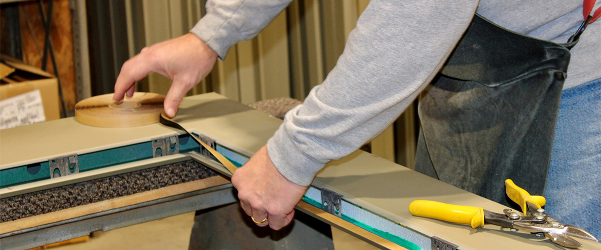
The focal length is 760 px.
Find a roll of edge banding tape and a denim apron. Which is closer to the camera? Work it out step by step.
Roll of edge banding tape: pixel (120, 110), depth ≈ 161.1 cm
Denim apron: pixel (493, 111), depth ≈ 136.8 cm
Depths: 136.8 < 161.1
Closer to the camera: denim apron
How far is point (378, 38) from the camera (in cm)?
117.1
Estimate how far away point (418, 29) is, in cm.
115.2
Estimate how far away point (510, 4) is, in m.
1.281
